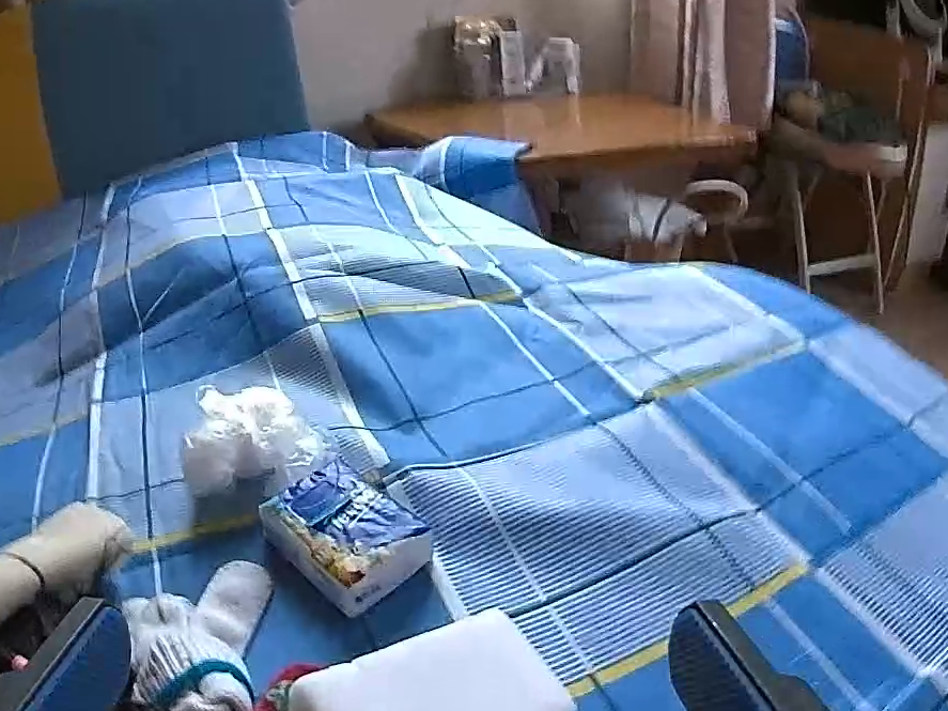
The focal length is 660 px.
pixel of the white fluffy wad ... <247, 436>
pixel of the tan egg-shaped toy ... Not found.
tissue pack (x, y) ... <343, 532>
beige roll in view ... Yes.
